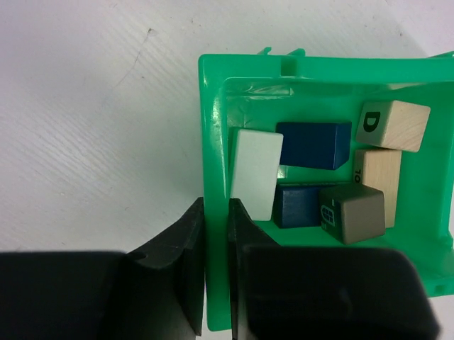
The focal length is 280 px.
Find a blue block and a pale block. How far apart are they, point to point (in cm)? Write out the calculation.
Blue block: at (319, 145), depth ≈ 17.1 cm
Pale block: at (393, 124), depth ≈ 17.5 cm
Gap in the image plane ≈ 5.1 cm
Depth gap = 17.5 − 17.1 = 0.4 cm
Distance = √(gap in the image plane² + depth gap²) = √(5.1² + 0.4²) = 5.1 cm
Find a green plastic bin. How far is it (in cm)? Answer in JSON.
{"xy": [252, 102], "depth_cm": 18.4}
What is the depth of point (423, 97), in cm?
18.0
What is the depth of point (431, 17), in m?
0.20
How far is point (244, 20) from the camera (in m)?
0.18
